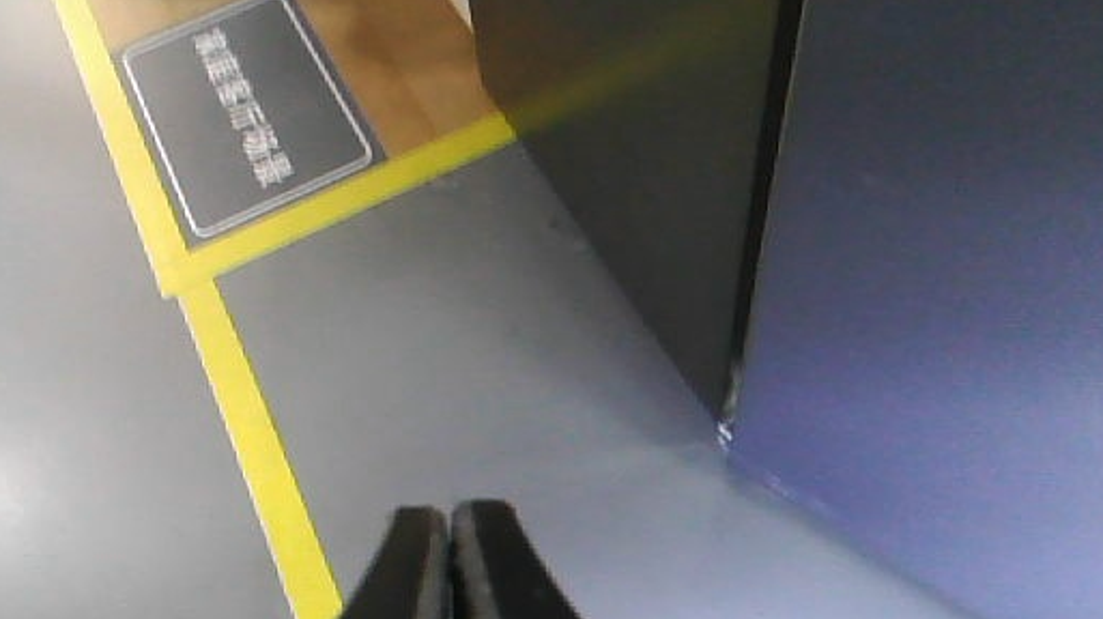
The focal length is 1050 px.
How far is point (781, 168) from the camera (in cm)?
74.2
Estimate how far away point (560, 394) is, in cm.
122.5
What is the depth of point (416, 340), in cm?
129.5
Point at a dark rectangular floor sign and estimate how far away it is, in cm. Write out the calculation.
Location: (252, 123)
Opposite edges: (153, 149), (334, 69)
Size in the image = sqrt((334 - 153)^2 + (149 - 69)^2) = 198 px
True size: about 28.7 cm
Depth = focal length * true size / size in the image = 1050 * 28.7 / 198 = 152.2 cm
